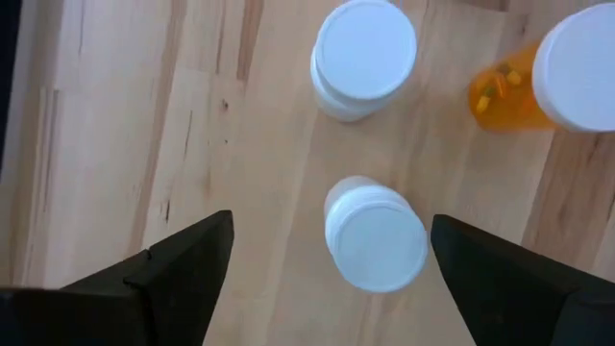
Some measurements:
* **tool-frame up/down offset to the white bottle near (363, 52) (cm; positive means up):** +5.9
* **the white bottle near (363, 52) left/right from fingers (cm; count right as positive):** +0.8
